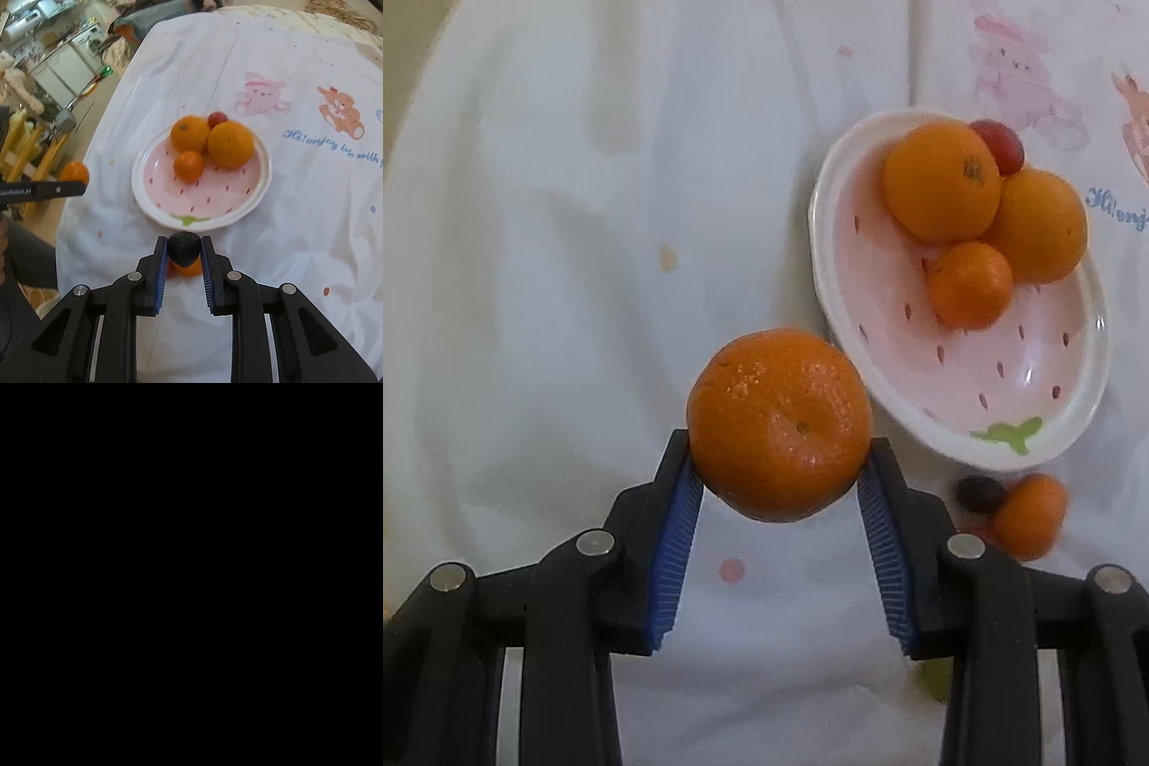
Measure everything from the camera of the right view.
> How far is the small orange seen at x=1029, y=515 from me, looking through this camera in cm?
Around 20.4cm.
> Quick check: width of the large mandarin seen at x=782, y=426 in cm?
Around 4.1cm.
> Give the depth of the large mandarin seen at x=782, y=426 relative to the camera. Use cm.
Around 10.0cm.
